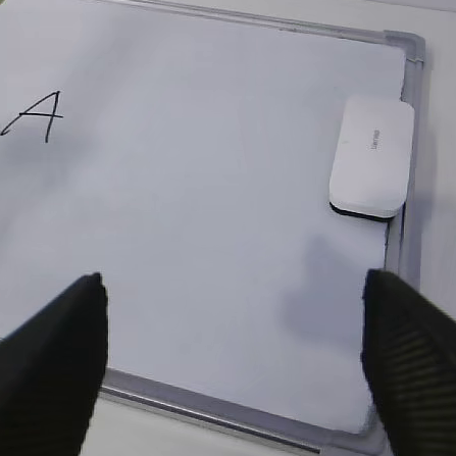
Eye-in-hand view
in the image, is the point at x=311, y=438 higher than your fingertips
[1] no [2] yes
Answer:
[1]
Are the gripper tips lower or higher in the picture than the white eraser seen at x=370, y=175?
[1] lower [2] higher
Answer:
[1]
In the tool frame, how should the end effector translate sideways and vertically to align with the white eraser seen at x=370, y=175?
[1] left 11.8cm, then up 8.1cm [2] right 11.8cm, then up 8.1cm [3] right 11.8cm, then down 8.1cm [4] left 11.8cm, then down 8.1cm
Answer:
[3]
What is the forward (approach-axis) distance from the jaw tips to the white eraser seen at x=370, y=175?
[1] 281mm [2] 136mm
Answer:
[1]
